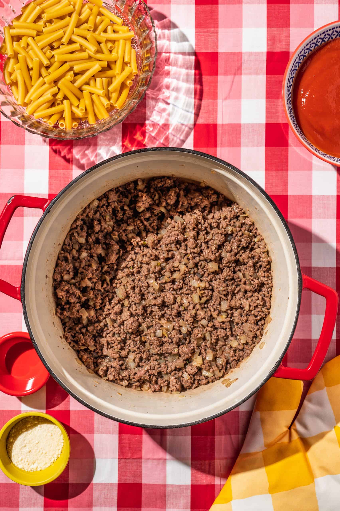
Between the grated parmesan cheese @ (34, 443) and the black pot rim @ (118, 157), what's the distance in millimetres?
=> 316 millimetres
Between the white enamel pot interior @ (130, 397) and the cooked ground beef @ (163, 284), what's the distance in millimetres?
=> 115 millimetres
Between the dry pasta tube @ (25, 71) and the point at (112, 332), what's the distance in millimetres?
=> 265 millimetres
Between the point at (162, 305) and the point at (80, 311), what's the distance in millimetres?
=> 80 millimetres
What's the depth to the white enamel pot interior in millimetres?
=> 582 millimetres
